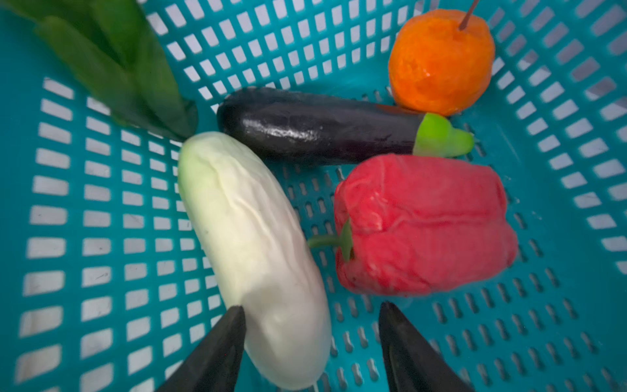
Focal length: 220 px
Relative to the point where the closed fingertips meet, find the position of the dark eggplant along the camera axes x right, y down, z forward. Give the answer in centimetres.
(-0.6, -8.4, 3.4)
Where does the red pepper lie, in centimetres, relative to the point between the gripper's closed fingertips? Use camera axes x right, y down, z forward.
(4.9, -3.4, -1.0)
